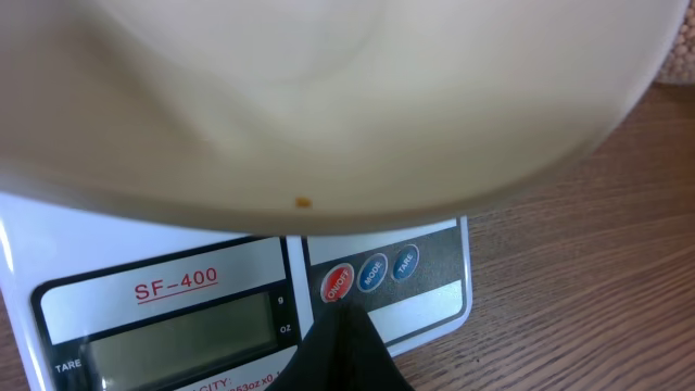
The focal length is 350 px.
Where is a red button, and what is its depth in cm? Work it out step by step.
Location: (337, 284)
Edge pixels: (327, 302), (347, 263)
Size in the image = √((347 - 327)² + (302 - 263)²) = 44 px
True size ≈ 1.5 cm
Distance from the camera = focal length · true size / size in the image = 350 · 1.5 / 44 = 11.9 cm
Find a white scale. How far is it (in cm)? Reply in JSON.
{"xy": [155, 307], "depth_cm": 10.1}
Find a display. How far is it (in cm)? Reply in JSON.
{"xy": [138, 357], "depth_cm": 10.1}
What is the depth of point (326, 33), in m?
0.104
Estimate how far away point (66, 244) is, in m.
0.092
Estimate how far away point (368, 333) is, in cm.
7.4
